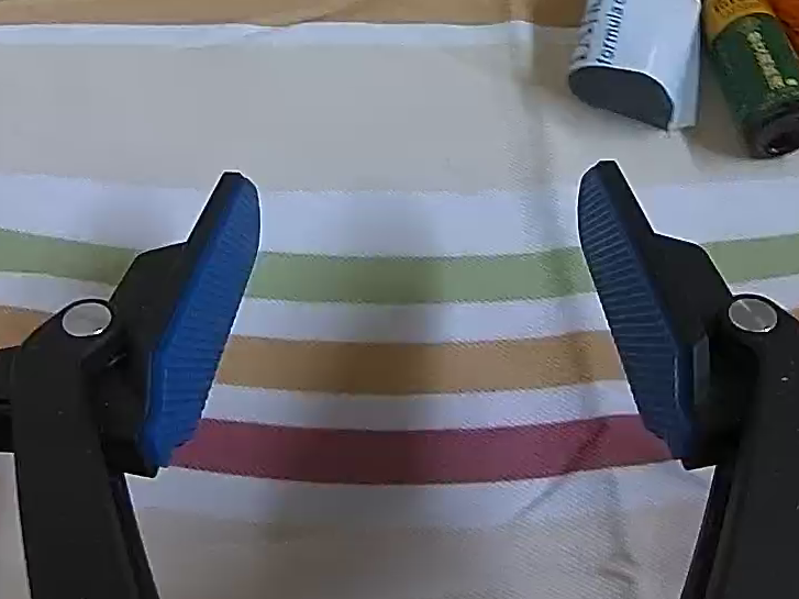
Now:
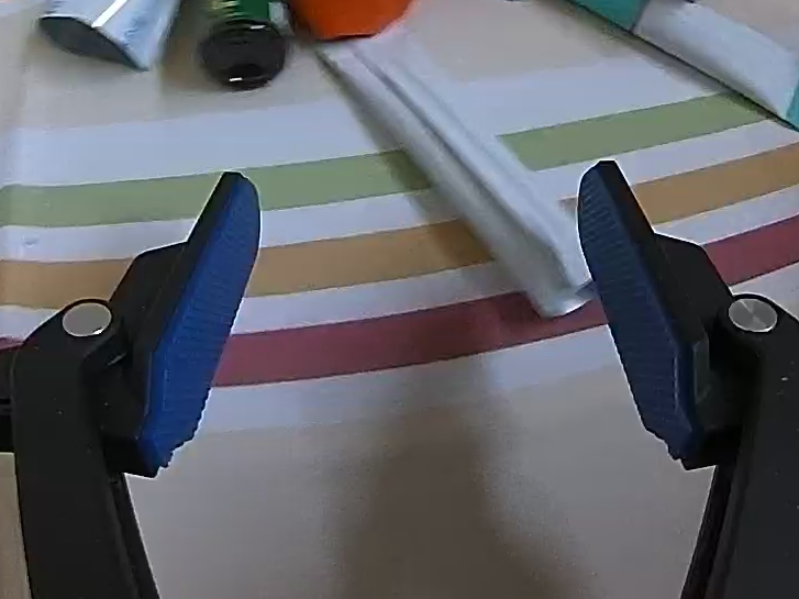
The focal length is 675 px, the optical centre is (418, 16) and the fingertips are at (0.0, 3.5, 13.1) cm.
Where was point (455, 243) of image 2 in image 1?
out of view
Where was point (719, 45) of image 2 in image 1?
out of view
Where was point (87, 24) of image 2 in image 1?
[656, 83]
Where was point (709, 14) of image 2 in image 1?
out of view
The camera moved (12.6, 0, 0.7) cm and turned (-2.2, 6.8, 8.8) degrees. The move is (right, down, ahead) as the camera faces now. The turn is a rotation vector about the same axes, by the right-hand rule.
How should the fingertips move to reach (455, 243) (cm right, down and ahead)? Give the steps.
In image 1: out of view, so can't triangulate
Estimated depth ≈ 14.2 cm
Right of the camera ≈ 0.8 cm
Down from the camera ≈ 5.0 cm
From the fingertips = (right, down, depth) - fingertips = (0.8, 5.0, 14.2) - (0.0, 3.5, 13.1) = (0.8, 1.5, 1.1) cm
Is that point where the fingertips would close? maybe
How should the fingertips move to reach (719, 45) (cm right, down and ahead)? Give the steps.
In image 1: out of view, so can't triangulate
Estimated depth ≈ 17.3 cm
Right of the camera ≈ 8.3 cm
Down from the camera ≈ 0.8 cm
From the fingertips = (right, down, depth) - fingertips = (8.3, 0.8, 17.3) - (0.0, 3.5, 13.1) = (8.3, -2.7, 4.2) cm
Is that point where the fingertips would close? no
